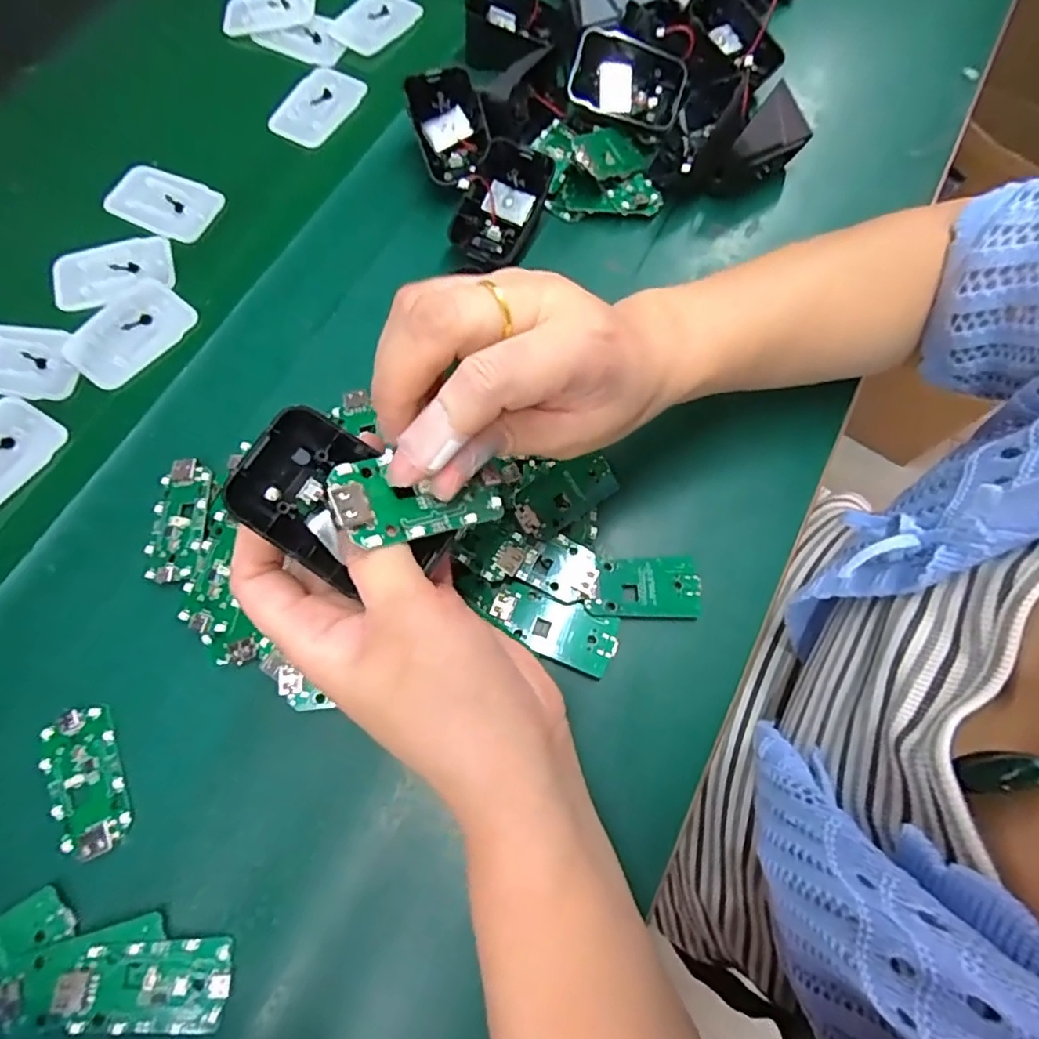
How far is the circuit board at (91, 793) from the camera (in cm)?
26.8
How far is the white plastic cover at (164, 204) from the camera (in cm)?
38.0
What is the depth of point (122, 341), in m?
0.345
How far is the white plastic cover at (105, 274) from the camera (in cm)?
36.0
